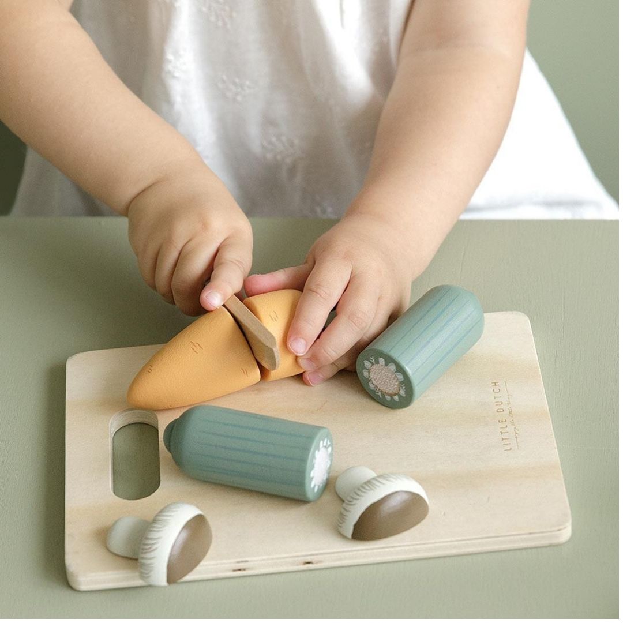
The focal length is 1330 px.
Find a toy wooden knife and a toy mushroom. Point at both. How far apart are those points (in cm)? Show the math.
Toy wooden knife: pixel (255, 333), depth ≈ 57.8 cm
Toy mushroom: pixel (163, 542), depth ≈ 51.9 cm
Difference across the image ≈ 8.7 cm
Depth difference = 57.8 - 51.9 = 5.9 cm
Distance = √(difference across the image² + depth difference²) = √(8.7² + 5.9²) = 10.5 cm
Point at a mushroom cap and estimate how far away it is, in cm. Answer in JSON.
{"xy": [383, 507], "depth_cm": 53.0}
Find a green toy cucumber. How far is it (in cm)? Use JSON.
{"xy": [251, 451], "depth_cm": 54.6}
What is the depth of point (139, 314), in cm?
66.2
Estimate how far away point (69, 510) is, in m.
0.56
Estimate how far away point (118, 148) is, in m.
0.69
